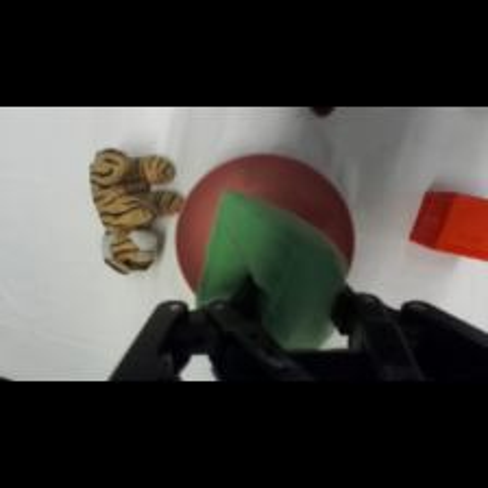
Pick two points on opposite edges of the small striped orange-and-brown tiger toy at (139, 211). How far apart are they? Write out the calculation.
Real size ~ 12.0 cm
Edge pixels: (130, 158), (149, 267)
Apparent size = sqrt((149 - 130)**2 + (267 - 158)**2) = 111 px
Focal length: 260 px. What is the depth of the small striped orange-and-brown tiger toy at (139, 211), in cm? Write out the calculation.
Depth = focal length * real size / apparent size = 260 * 12.0 / 111 = 28.1 cm
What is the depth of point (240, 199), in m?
0.15
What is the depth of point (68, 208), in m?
0.34
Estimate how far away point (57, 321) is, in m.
0.38
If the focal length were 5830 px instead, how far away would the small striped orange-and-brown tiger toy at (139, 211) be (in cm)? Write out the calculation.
Depth = focal length * real size / apparent size = 5830 * 12.0 / 111 = 630.3 cm
